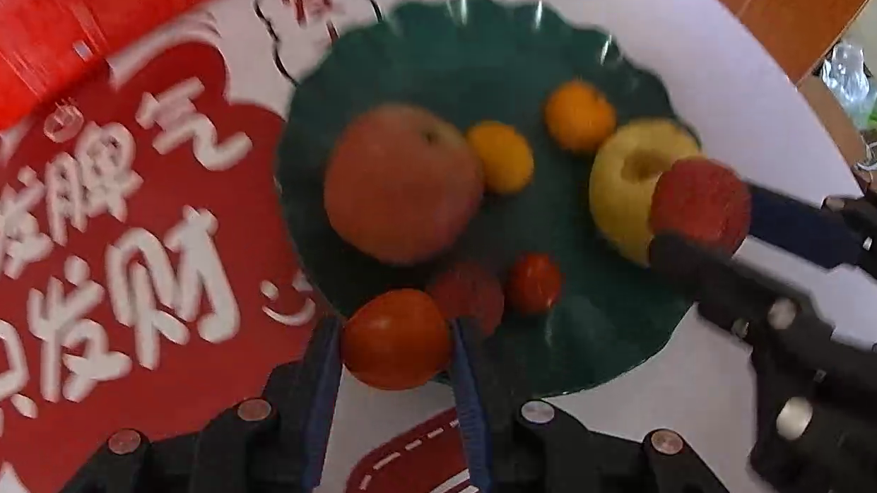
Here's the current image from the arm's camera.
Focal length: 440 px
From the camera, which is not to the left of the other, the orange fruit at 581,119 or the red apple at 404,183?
the orange fruit
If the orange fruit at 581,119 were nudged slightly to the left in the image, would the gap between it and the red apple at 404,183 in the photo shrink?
yes
